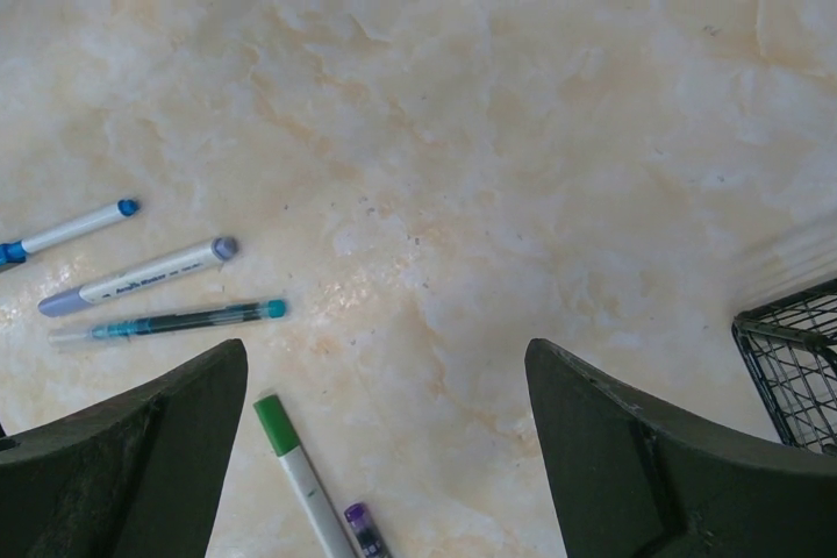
1. If the grey marker at (138, 277) were moved to the other side of the purple pen at (365, 529), which way would it travel in the picture, left or right?
Right.
2. If the grey marker at (138, 277)'s image x-coordinate (increasing rightward) were mistakenly reported using the green marker at (295, 459)'s, would the value be too small or too large?
Too large.
3. If the gripper drifted off the teal pen at (167, 321) and ended up over the purple pen at (365, 529), which way did it drift, right or left?
Right.
4. Which side of the gripper, right or left, faces toward the blue marker at (51, 236) in the camera image?
Left.
5. If a bug swapped left and right in a detector, which object would it wrongly call the right one, the teal pen at (167, 321) or the green marker at (295, 459)?
The teal pen.
6. Picture a shutter sliding up over the image from the bottom. Which gets covered first: the purple pen at (365, 529) or the grey marker at (138, 277)?
The purple pen.
